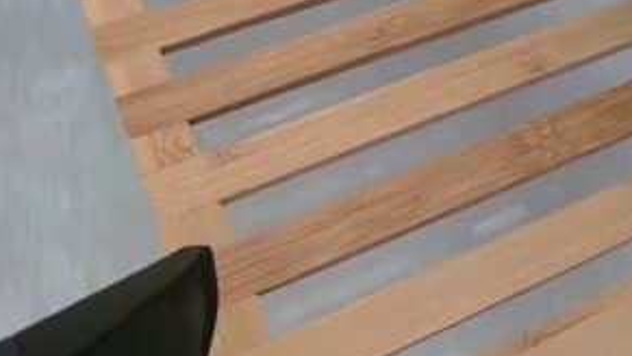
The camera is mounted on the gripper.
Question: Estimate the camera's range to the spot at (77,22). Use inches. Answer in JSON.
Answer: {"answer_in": 17.7}

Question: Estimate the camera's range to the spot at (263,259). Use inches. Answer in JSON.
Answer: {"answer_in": 7.2}

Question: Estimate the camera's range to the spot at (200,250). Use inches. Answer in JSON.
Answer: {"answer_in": 4.1}

